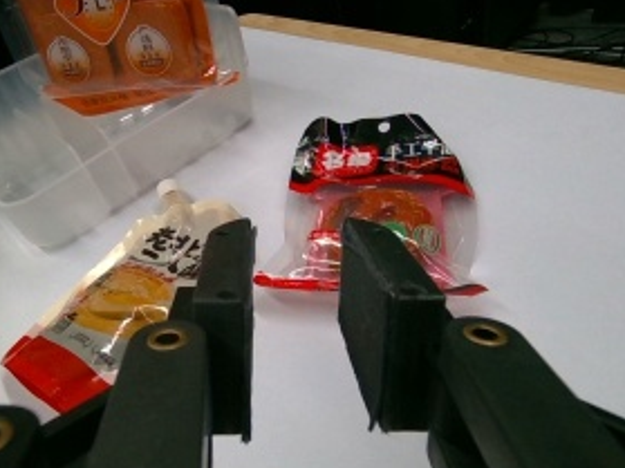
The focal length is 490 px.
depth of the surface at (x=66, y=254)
The range from the camera to the surface at (x=66, y=254) is 13.0 inches.
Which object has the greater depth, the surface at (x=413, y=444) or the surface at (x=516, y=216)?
Of the surface at (x=413, y=444) and the surface at (x=516, y=216), the one sitting further away is the surface at (x=516, y=216).
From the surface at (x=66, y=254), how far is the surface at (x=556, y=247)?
The vector from the surface at (x=66, y=254) to the surface at (x=556, y=247) has a length of 12.2 inches.
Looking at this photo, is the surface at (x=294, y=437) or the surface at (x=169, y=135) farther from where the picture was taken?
Given the surface at (x=294, y=437) and the surface at (x=169, y=135), the farther one from the lens is the surface at (x=169, y=135).
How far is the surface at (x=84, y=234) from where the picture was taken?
The surface at (x=84, y=234) sits 13.5 inches from the camera.
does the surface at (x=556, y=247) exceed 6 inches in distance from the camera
Yes.
